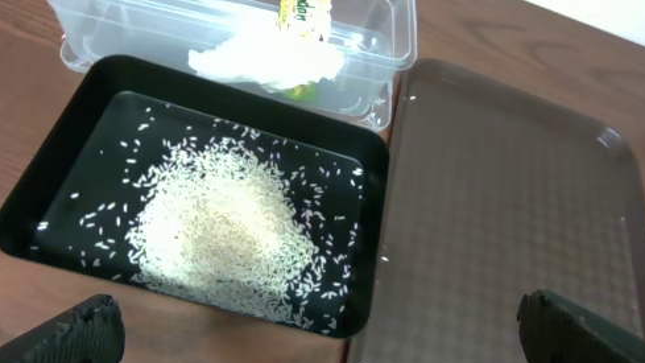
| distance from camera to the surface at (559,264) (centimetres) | 43 |
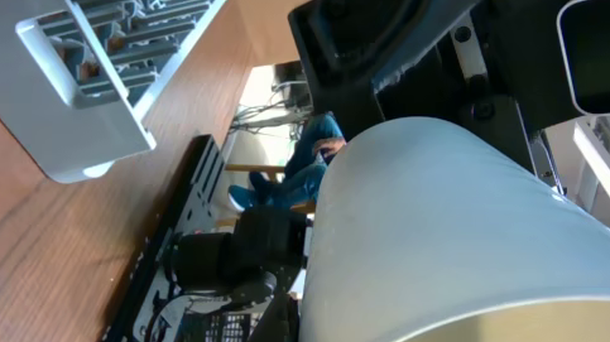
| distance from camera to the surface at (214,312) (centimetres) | 46 |
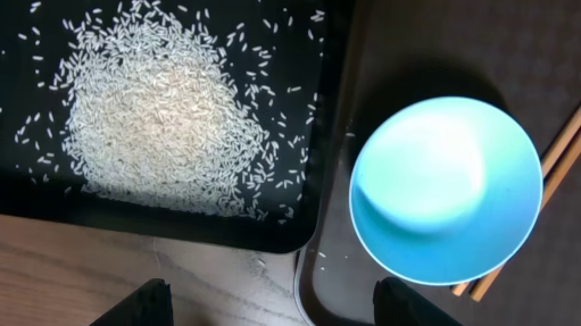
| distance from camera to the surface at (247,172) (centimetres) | 28 |
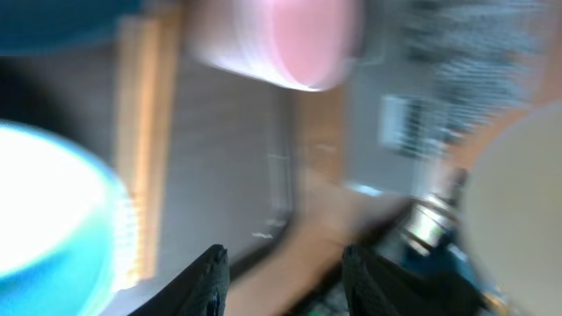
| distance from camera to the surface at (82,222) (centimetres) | 17 |
